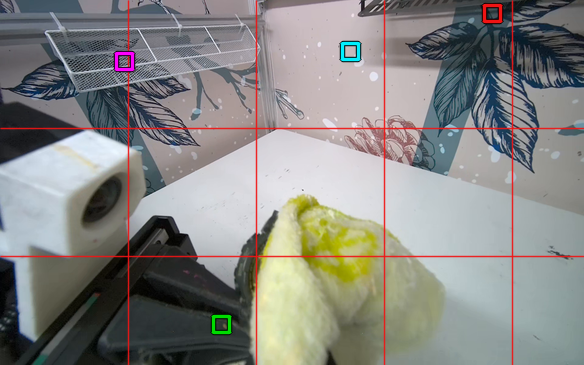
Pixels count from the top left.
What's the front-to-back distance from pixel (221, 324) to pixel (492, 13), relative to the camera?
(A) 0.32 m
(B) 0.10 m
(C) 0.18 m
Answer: A
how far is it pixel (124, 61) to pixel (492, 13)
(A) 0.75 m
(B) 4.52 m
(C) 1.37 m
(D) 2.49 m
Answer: A
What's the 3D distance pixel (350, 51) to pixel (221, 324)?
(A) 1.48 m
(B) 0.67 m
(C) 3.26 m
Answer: B
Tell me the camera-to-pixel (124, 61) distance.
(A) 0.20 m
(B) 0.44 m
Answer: B
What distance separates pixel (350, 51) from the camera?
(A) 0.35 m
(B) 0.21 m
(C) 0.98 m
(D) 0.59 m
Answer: D
